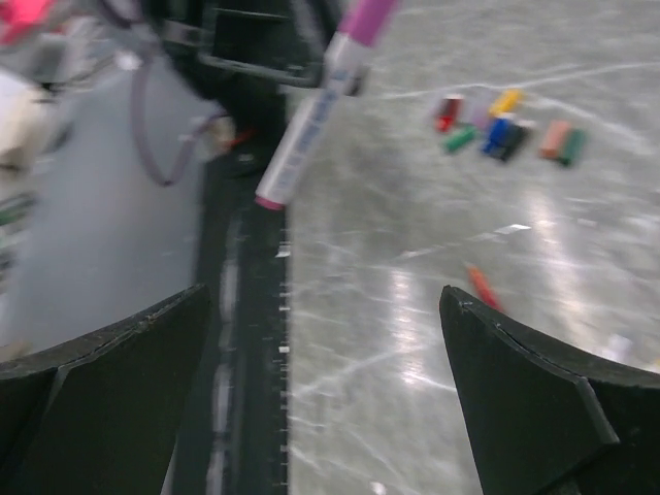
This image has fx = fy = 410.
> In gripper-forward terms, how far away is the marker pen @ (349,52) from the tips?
6.8 cm from the fingertips.
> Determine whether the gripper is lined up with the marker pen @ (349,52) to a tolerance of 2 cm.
no
